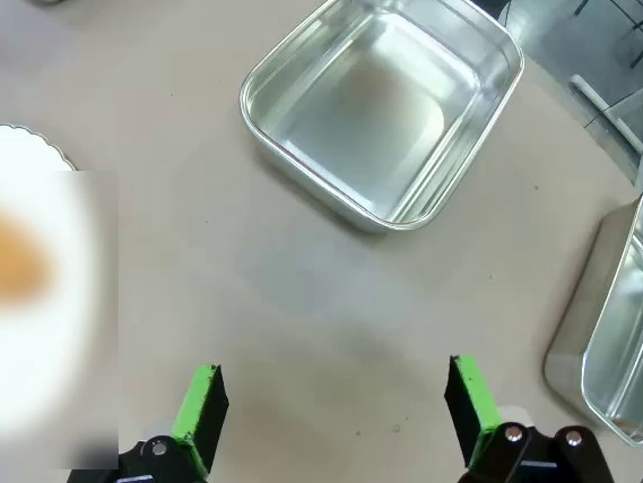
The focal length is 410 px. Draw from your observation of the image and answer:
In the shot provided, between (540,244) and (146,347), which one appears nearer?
(146,347)

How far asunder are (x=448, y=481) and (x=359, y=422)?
0.08m

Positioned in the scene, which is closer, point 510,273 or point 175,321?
point 175,321

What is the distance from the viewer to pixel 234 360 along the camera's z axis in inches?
9.34

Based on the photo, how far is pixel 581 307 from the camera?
9.87 inches

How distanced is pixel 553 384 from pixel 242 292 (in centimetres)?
23.0

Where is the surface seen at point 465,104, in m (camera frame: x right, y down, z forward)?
(0.109, -0.105, 0.287)

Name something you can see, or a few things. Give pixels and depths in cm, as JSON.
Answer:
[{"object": "plate", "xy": [5, 351], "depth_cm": 20.6}]

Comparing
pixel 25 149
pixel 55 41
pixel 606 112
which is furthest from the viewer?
pixel 606 112

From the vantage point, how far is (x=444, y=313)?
0.854ft

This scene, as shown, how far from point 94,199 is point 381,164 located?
0.637ft

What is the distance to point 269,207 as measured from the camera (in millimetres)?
255

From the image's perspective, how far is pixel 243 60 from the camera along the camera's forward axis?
270mm

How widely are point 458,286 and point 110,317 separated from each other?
229 mm

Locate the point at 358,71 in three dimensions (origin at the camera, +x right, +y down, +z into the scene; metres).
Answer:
(0.027, -0.124, 0.281)

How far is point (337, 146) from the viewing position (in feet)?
0.89

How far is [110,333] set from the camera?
22.8 centimetres

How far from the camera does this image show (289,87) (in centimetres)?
26.0
